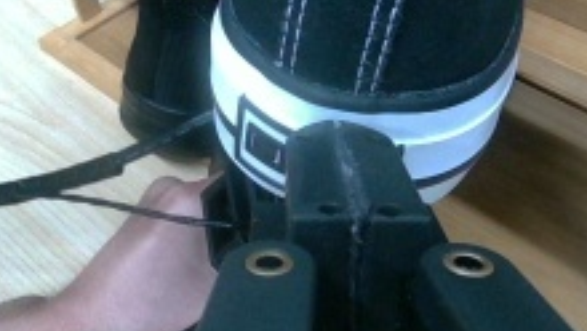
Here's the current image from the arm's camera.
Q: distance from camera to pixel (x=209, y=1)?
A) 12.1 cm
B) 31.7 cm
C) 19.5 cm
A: B) 31.7 cm
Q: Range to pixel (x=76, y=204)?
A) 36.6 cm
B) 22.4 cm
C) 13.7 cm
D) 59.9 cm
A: A) 36.6 cm
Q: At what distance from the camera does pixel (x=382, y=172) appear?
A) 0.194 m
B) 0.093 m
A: B) 0.093 m
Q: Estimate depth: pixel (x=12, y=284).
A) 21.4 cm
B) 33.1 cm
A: B) 33.1 cm
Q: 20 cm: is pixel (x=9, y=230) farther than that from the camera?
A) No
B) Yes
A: B) Yes
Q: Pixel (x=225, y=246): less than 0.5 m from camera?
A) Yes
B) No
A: A) Yes
